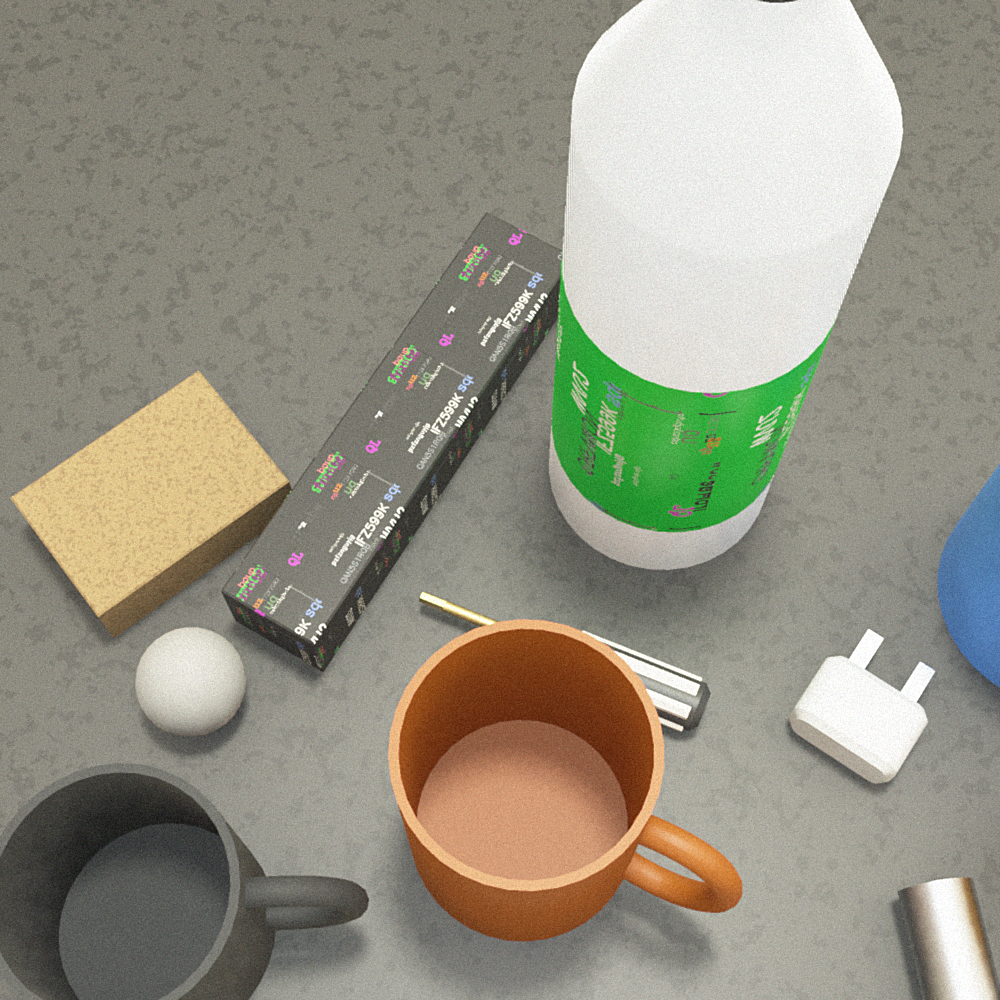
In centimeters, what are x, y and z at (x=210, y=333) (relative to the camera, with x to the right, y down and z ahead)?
(-12.0, -6.9, 66.6)

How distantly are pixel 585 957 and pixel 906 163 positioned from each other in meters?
0.365

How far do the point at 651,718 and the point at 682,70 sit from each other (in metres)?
0.196

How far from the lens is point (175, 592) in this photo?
619 mm

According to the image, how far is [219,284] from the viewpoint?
674 millimetres

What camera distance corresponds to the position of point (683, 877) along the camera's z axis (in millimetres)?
547

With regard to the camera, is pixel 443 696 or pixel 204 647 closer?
pixel 443 696

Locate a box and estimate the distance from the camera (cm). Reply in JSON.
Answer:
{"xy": [155, 502], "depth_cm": 60.6}

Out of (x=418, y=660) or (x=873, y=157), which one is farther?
(x=418, y=660)

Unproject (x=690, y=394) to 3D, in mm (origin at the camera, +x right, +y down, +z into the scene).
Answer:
(58, -32, 484)

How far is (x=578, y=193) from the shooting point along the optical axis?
43.8cm

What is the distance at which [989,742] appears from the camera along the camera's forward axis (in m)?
0.599

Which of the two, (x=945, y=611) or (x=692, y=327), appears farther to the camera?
(x=945, y=611)

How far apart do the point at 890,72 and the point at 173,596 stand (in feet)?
1.279

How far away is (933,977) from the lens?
54.6 centimetres

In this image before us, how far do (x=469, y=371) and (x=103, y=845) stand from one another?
22.2 cm

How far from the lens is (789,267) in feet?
1.373

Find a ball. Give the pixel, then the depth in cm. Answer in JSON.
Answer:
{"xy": [190, 681], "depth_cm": 56.8}

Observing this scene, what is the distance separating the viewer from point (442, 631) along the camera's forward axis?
0.616 metres
